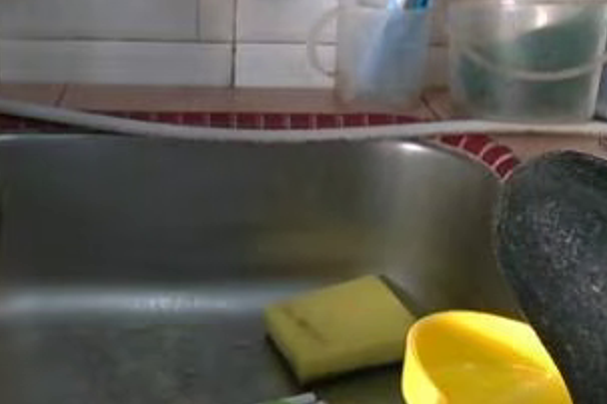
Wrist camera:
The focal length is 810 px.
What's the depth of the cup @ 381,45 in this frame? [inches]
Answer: 23 inches
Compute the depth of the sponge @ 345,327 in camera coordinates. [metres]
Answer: 0.56 metres
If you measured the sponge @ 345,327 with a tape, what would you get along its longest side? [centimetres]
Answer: 10 centimetres
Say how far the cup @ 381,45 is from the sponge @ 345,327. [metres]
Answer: 0.20 metres
